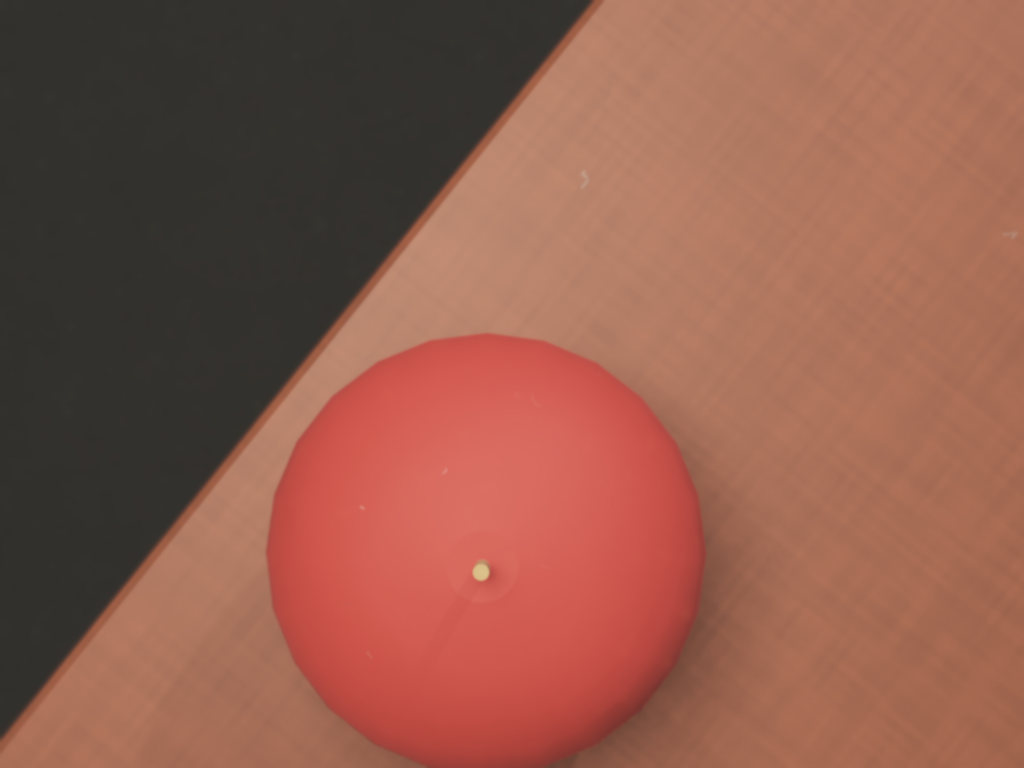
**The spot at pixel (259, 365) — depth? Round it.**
Somewhere near 114cm.

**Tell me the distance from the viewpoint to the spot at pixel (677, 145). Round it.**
Approximately 32cm.

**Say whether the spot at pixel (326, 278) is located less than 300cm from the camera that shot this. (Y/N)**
Y

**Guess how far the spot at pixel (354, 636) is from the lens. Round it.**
About 25cm from the camera.

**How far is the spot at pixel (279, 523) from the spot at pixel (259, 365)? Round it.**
Approximately 89cm.

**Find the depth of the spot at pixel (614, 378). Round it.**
Looks like 28cm.

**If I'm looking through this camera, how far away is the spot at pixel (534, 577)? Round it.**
Estimated at 25cm.

